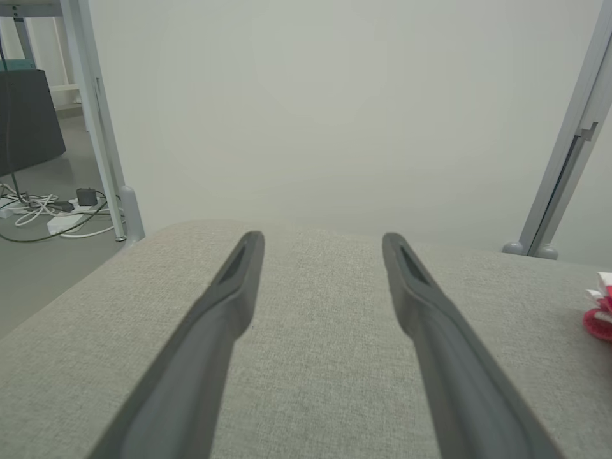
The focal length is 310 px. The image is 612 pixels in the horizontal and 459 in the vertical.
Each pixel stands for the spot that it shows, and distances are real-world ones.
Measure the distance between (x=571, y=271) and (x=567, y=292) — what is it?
0.070 meters

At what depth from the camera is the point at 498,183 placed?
2.019 feet

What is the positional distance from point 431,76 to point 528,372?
20.81 inches

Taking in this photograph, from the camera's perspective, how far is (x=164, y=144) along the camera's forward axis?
2.621 ft

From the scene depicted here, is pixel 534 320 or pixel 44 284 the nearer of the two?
pixel 534 320

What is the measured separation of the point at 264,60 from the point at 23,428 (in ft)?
2.122

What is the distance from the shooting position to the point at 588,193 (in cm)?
57.5

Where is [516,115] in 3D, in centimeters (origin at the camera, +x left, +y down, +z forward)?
(-39.9, -21.7, 54.9)

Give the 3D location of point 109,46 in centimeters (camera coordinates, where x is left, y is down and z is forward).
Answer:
(44.4, -41.6, 71.9)

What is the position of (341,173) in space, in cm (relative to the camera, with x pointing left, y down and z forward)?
(-8.2, -13.0, 70.3)

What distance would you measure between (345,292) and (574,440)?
196 millimetres

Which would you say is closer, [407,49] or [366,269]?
[366,269]

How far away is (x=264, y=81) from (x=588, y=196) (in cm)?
70.6

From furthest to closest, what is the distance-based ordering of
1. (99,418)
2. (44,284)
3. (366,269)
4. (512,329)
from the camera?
(44,284), (366,269), (512,329), (99,418)

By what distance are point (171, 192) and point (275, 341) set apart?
2.350 ft

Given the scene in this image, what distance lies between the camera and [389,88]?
593 millimetres

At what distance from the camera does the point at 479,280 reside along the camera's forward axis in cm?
33.0

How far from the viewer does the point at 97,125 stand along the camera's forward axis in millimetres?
832

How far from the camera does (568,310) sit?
11.13 inches

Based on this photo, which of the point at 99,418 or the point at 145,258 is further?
the point at 145,258

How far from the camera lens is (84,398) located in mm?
221

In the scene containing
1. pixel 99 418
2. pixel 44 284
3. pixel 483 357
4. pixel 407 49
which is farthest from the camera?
pixel 44 284

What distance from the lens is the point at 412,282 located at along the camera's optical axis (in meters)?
0.080
